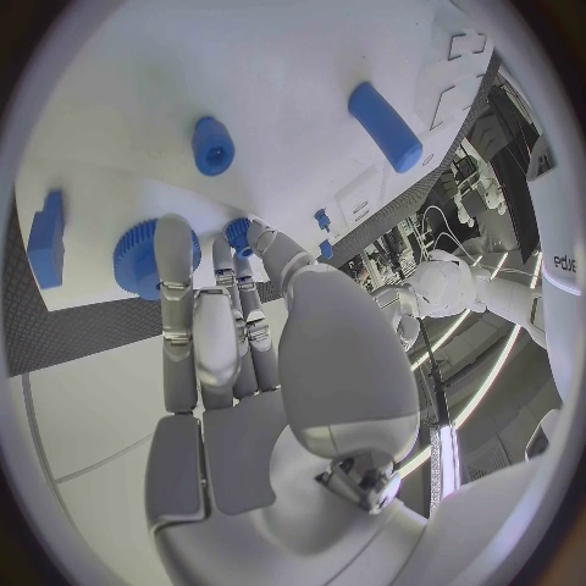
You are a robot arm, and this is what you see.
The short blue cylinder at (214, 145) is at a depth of 3.8 centimetres.
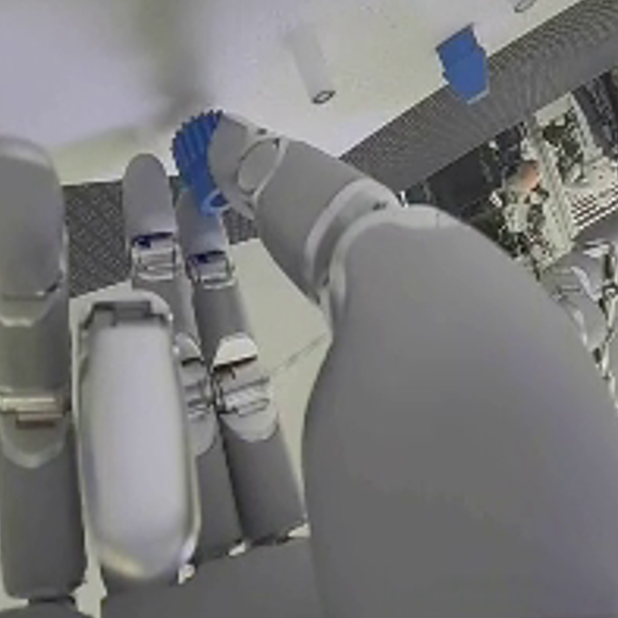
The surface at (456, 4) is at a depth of 13.9 centimetres.
